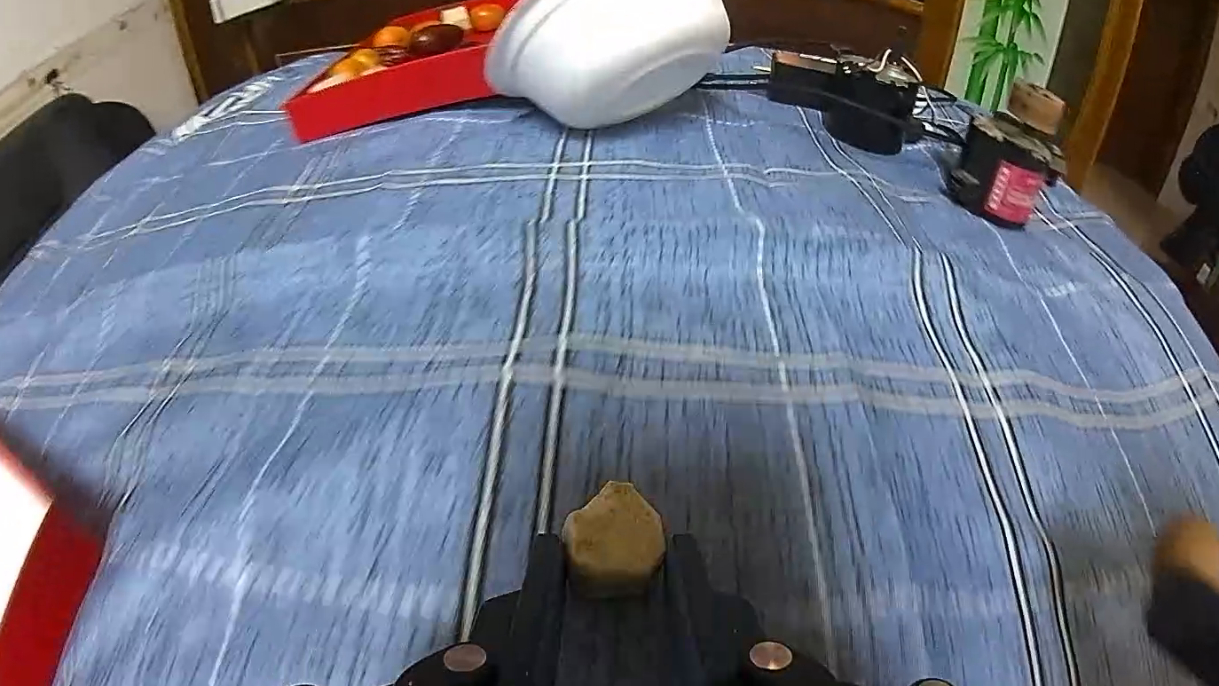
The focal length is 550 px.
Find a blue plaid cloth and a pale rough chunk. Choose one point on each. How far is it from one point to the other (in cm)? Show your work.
Blue plaid cloth: at (326, 374), depth ≈ 16.8 cm
Pale rough chunk: at (611, 539), depth ≈ 11.3 cm
Gap across the image ≈ 10.3 cm
Depth gap = 16.8 − 11.3 = 5.5 cm
Distance = √(gap across the image² + depth gap²) = √(10.3² + 5.5²) = 11.7 cm
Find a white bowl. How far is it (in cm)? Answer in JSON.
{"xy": [622, 30], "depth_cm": 20.6}
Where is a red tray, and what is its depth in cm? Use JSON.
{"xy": [449, 78], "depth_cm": 28.7}
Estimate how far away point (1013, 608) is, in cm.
11.5
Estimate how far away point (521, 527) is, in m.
0.136
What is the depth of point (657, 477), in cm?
14.6
